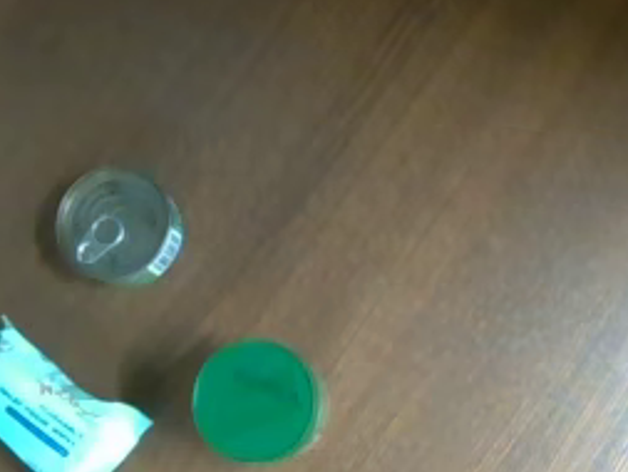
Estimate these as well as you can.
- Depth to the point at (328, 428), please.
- I'd estimate 49.7 cm.
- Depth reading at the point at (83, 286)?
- About 53.8 cm.
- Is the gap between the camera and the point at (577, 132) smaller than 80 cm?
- yes
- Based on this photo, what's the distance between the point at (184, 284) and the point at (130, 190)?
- That's roughly 7.1 cm.
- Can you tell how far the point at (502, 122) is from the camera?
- The point at (502, 122) sits about 53.2 cm away.
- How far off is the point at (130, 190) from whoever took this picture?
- The point at (130, 190) sits about 51.5 cm away.
